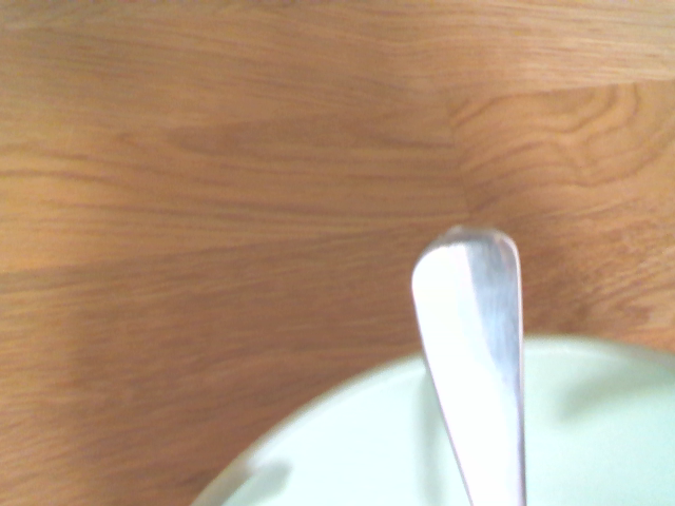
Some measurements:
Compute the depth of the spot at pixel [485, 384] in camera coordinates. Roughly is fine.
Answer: Its depth is about 13 cm.
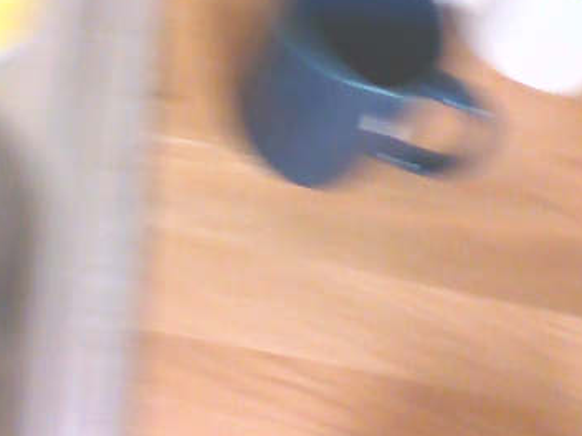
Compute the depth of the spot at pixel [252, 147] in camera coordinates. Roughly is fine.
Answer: Its depth is about 48 cm.
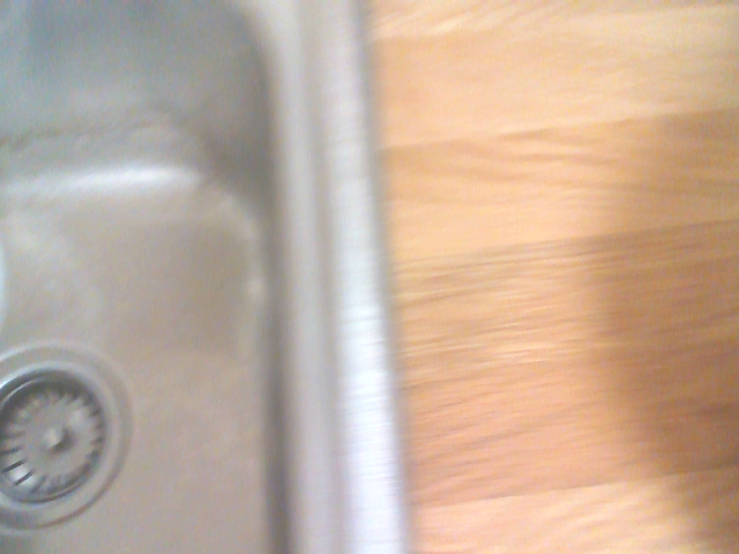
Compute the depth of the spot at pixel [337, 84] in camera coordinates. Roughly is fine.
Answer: Its depth is about 30 cm.
